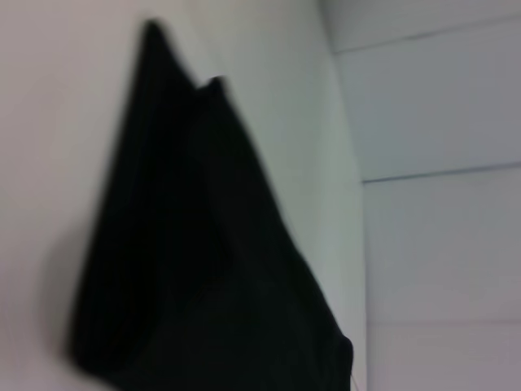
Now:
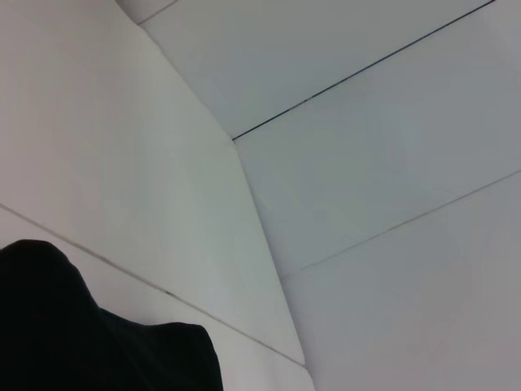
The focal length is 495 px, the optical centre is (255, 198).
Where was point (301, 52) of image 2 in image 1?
[464, 128]
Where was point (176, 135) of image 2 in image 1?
[336, 155]
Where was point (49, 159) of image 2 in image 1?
[282, 127]
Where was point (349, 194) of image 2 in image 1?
[461, 272]
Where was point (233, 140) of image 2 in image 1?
[363, 183]
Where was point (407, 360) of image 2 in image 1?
out of view
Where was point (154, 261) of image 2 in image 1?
[309, 244]
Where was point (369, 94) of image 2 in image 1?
[512, 189]
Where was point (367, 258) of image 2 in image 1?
[459, 337]
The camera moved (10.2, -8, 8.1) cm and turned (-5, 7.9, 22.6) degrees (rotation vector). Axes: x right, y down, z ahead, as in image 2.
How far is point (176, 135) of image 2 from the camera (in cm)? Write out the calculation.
Match in image 1: (336, 155)
Lens distortion: small
Without the rotation = (336, 155) rotated by (5, -7.9, -22.6) degrees = (238, 98)
Parallax in x = 238 - 176 = 62 px
Pixels from centre = 238 - 255 = -17 px
Depth = (focal length * move right - pixels from centre * move ahead) / parallax = (495 * 10.2 - (-17) * 8.1) / 62 = (5049 - (-137.7)) / 62 = 5186.7 / 62 = 83.7 cm
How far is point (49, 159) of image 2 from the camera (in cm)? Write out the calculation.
Match in image 1: (282, 127)
Lens distortion: small
Without the rotation = (282, 127) rotated by (5, -7.9, -22.6) degrees = (177, 91)
Parallax in x = 177 - 49 = 128 px
Pixels from centre = 177 - 255 = -78 px
Depth = (focal length * move right - pixels from centre * move ahead) / parallax = (495 * 10.2 - (-78) * 8.1) / 128 = (5049 - (-631.8)) / 128 = 5680.8 / 128 = 44.4 cm
